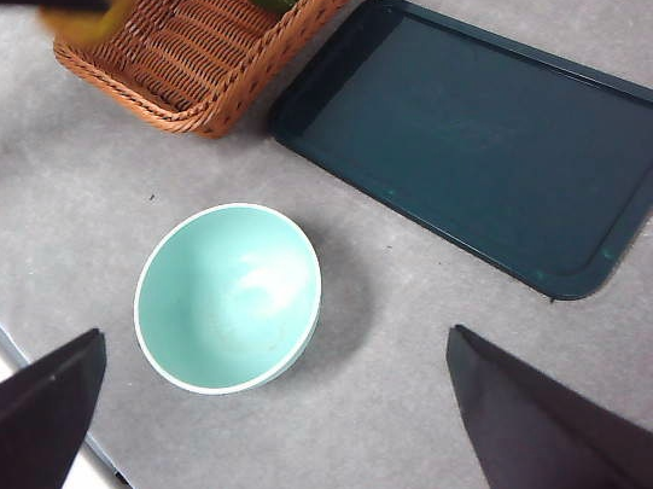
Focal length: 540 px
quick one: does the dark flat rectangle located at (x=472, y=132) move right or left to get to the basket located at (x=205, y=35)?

Left

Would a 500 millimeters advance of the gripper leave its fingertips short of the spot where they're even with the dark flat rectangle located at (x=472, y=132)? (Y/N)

N

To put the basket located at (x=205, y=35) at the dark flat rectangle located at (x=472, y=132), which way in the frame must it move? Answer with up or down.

Down

